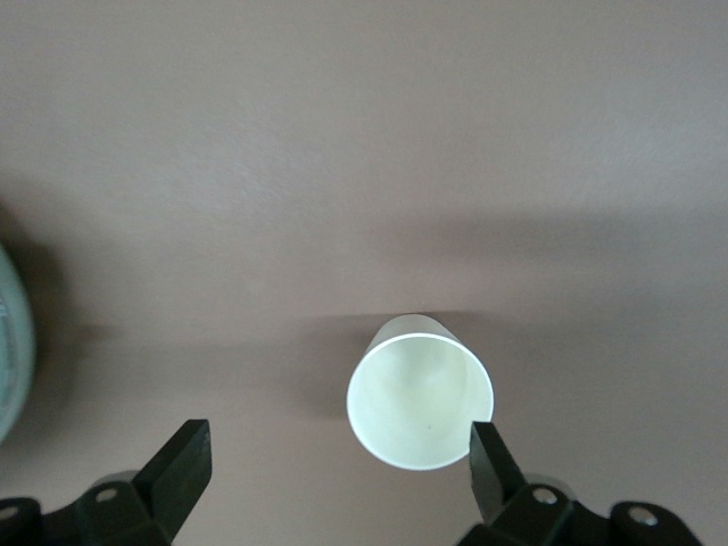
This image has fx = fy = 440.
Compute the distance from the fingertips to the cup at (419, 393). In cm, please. That's about 14.7 centimeters.
